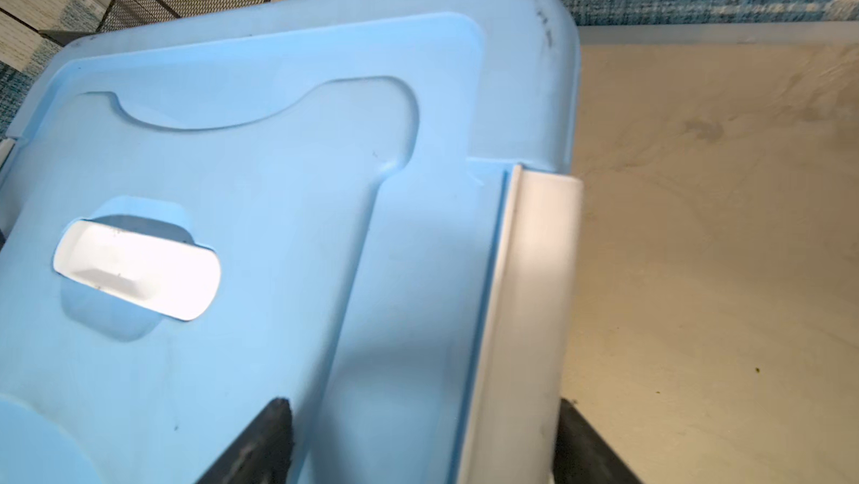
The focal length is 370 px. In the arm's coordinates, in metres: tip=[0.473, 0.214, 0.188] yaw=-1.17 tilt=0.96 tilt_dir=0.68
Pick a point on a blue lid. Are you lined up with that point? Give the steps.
Blue lid: pixel (317, 131)
Spot straight below the gripper: (414, 425)
Offset right in the picture ≈ -0.033 m
Offset up in the picture ≈ 0.088 m
Picture right, in the arm's axes = (cos(yaw), sin(yaw)) = (cos(-1.17), sin(-1.17)) = (0.390, -0.921)
Picture up, in the arm's axes = (-sin(yaw), cos(yaw)) = (0.921, 0.390)
Move = offset right × picture right + offset up × picture up = -0.033 × (0.390, -0.921) + 0.088 × (0.921, 0.390) = (0.068, 0.065) m
New position = tip + move = (0.473, 0.214) + (0.068, 0.065) = (0.541, 0.279) m
Distance to move = √(0.068² + 0.065²) = 0.094 m
Lined up (within 0.02 m)? 0.094 ≥ 0.02, so no
